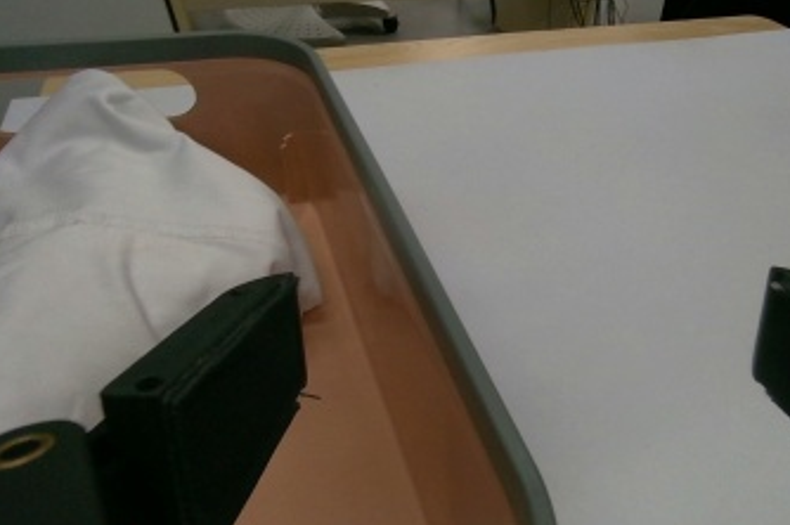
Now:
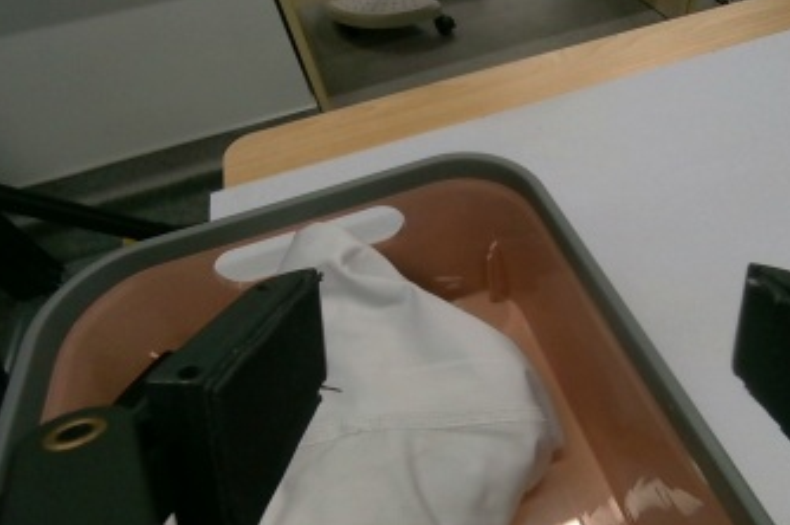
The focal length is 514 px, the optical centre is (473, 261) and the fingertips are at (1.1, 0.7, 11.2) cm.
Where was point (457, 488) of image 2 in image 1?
[174, 282]
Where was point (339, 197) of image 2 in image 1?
[118, 49]
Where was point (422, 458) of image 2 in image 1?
[142, 252]
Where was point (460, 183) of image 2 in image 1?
[252, 62]
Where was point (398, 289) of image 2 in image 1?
[166, 136]
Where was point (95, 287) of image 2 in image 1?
out of view
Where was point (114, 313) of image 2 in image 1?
out of view
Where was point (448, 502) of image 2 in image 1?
[160, 291]
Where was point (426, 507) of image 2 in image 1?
[133, 291]
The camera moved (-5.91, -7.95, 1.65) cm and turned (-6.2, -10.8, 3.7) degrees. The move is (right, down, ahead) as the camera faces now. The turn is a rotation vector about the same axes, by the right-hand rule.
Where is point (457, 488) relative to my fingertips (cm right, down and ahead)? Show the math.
Match in image 1: (174, 282)
Lens distortion: small
Corrected for the turn = (174, 282) rotated by (6.2, 10.8, -3.7) degrees = (292, 241)
Shift in y = 241 - 488 = -247 px
Pixels from centre = 241 - 261 = -20 px
Depth = (focal length × move down - pixels from centre × move ahead) / shift = (514 × (-7.95) - (-20) × 1.65) / (-247) = (-4086.3 - (-33)) / (-247) = -4053.3 / (-247) = 16.4 cm
Right of the camera = (x - centre x) × depth / focal length = (457 - 473) × 16.4 / 514 = -0.5 cm
Down from the camera = (y - centre y) × depth / focal length = (488 - 261) × 16.4 / 514 = 7.2 cm
Offset = (right, down, depth) - fingertips = (-0.5, 7.2, 16.4) - (1.1, 0.7, 11.2) = (-1.6, 6.5, 5.2) cm
Is that point where the fingertips would close? no
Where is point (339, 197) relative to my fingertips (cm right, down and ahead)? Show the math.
Match in image 1: (118, 49)
Lens distortion: small
Corrected for the turn = (118, 49) rotated by (6.2, 10.8, -3.7) degrees = (220, 27)
Shift in y = 27 - 197 = -170 px
Pixels from centre = 27 - 261 = -234 px
Depth = (focal length × move down - pixels from centre × move ahead) / shift = (514 × (-7.95) - (-234) × 1.65) / (-170) = (-4086.3 - (-386.1)) / (-170) = -3700.2 / (-170) = 21.8 cm
Right of the camera = (x - centre x) × depth / focal length = (339 - 473) × 21.8 / 514 = -5.7 cm
Down from the camera = (y - centre y) × depth / focal length = (197 - 261) × 21.8 / 514 = -2.7 cm
Offset = (right, down, depth) - fingertips = (-5.7, -2.7, 21.8) - (1.1, 0.7, 11.2) = (-6.8, -3.4, 10.6) cm
Is that point where the fingertips would close? no
